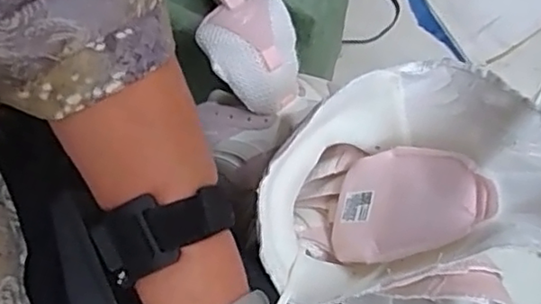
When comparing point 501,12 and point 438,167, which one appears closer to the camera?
point 438,167

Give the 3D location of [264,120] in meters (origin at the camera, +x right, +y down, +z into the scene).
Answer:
(-0.005, -0.027, 0.544)

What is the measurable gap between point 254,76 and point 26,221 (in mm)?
231

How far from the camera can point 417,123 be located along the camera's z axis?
45.2 cm

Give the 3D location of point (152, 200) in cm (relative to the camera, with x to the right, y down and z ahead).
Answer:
(-5.5, 2.3, 29.4)

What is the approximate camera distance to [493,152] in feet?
1.264

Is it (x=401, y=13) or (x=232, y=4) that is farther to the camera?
(x=401, y=13)

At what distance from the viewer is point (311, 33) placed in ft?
2.149

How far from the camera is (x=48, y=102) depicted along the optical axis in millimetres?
292

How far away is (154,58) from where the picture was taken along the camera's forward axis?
0.970ft

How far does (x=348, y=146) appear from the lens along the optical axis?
18.98 inches

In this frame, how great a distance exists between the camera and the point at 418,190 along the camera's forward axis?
422 mm

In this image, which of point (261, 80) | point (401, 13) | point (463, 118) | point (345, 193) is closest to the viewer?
point (463, 118)

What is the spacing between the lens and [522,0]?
1.013 m

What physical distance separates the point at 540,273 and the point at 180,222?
668 millimetres

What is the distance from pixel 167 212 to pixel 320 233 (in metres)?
0.197

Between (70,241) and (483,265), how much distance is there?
10.98 inches

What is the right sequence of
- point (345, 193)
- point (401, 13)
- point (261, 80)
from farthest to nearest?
point (401, 13) > point (261, 80) > point (345, 193)

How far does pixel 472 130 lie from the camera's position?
15.92 inches

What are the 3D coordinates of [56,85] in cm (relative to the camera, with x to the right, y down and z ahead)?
(-9.7, -3.0, 28.7)

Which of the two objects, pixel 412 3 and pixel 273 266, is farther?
pixel 412 3

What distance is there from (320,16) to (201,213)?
1.341ft

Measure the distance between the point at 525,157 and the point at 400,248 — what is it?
0.096m
